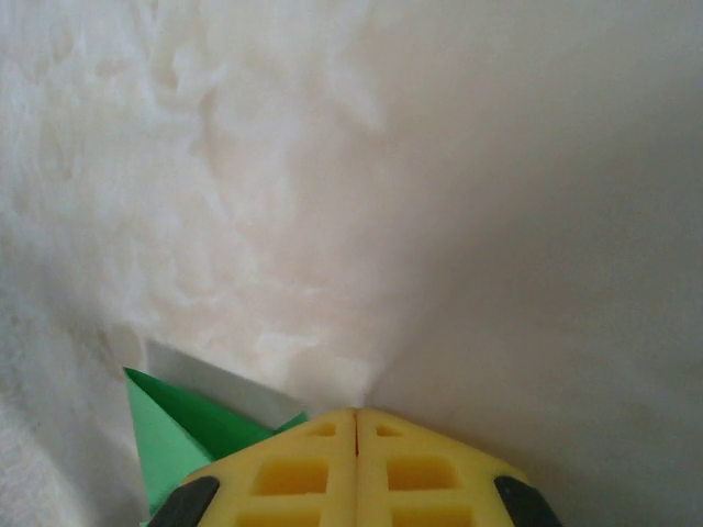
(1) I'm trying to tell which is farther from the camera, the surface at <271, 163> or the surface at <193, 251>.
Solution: surface at <193, 251>
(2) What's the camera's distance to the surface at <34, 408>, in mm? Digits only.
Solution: 269
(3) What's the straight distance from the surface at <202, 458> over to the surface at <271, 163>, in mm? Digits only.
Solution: 75
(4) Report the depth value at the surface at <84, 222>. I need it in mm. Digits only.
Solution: 173
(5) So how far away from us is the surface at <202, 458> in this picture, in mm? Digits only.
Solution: 107
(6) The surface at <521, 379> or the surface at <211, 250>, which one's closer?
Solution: surface at <521, 379>
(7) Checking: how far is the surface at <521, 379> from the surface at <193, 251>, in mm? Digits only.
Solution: 95
